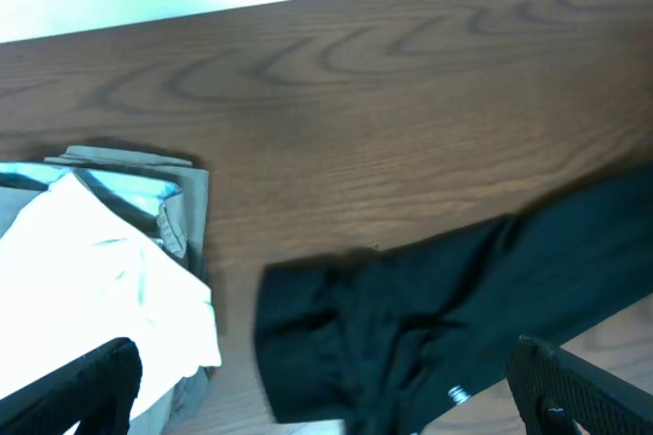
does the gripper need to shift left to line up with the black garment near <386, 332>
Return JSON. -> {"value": false}
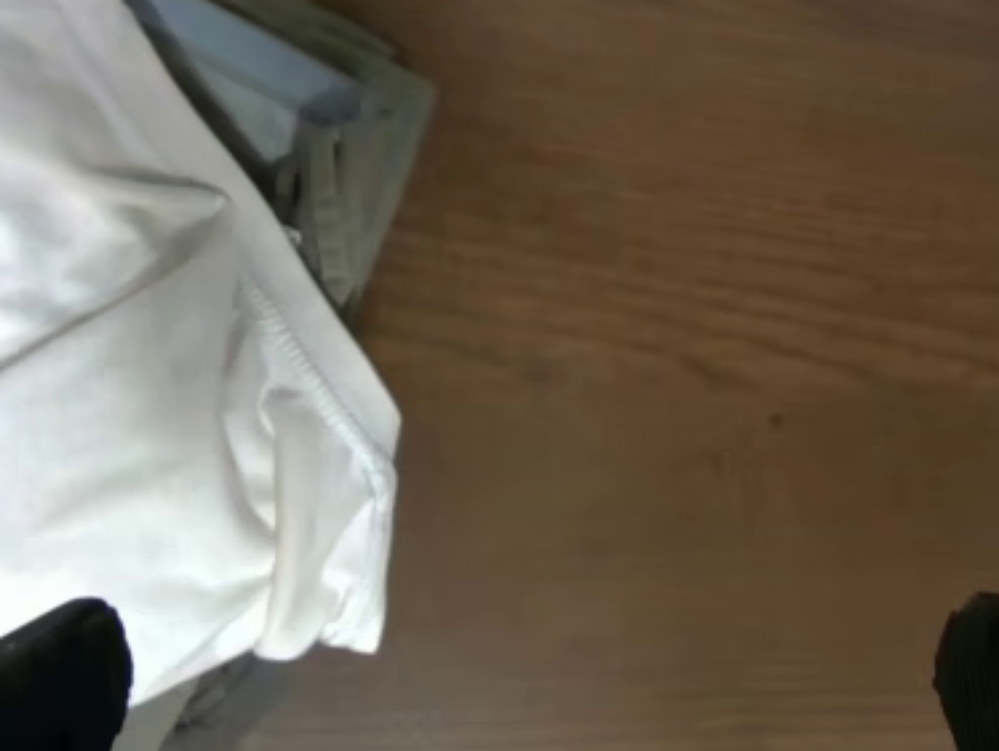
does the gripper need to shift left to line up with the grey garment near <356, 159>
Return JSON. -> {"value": true}
